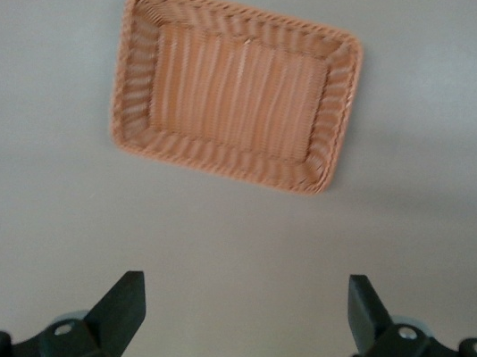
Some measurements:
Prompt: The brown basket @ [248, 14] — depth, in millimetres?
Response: 484 millimetres

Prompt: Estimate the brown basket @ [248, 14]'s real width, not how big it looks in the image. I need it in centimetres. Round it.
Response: 24 centimetres

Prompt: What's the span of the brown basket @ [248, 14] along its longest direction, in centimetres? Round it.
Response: 35 centimetres

